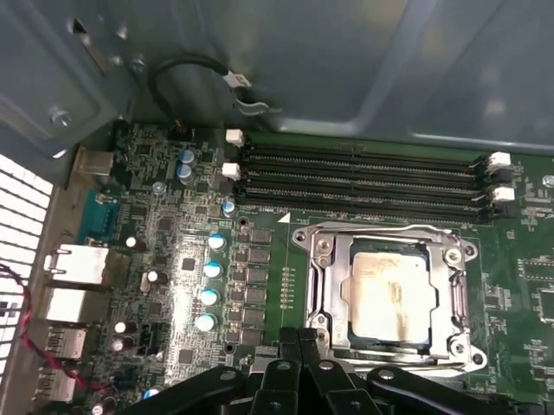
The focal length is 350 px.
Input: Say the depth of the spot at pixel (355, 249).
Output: 184 mm
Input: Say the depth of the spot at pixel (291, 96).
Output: 181 mm
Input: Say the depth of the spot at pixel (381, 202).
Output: 194 mm
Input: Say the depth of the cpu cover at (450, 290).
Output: 177 mm
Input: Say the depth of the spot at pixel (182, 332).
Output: 174 mm
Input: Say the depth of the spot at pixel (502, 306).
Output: 182 mm
